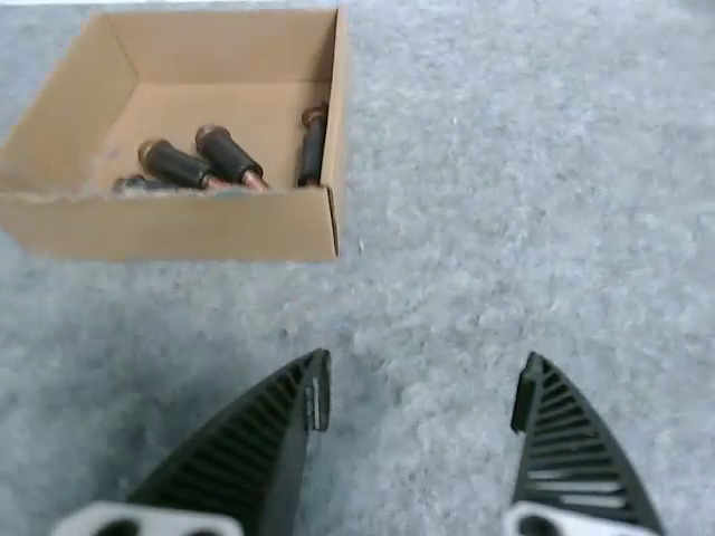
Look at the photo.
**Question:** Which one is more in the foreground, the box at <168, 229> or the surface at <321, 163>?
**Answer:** Going with the box at <168, 229>.

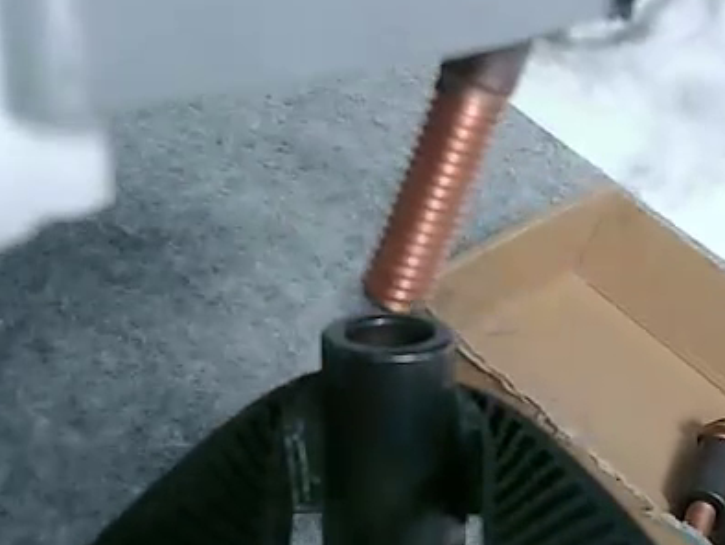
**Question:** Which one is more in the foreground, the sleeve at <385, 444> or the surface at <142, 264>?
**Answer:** Going with the sleeve at <385, 444>.

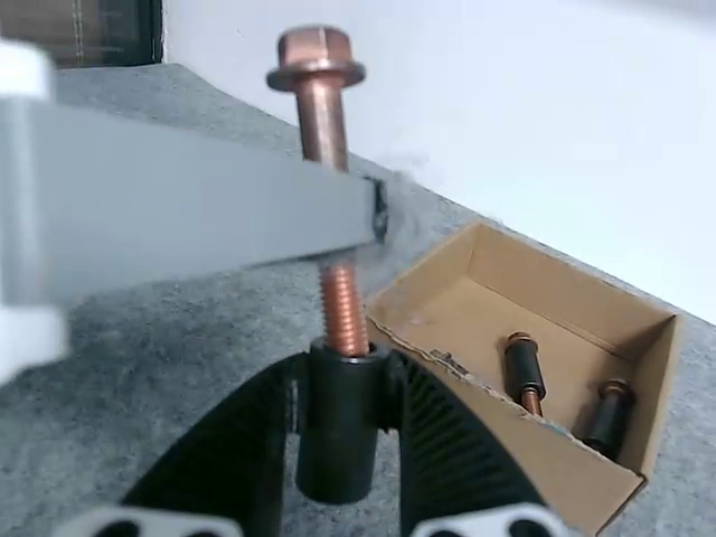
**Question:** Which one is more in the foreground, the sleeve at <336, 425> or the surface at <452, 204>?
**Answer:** Going with the sleeve at <336, 425>.

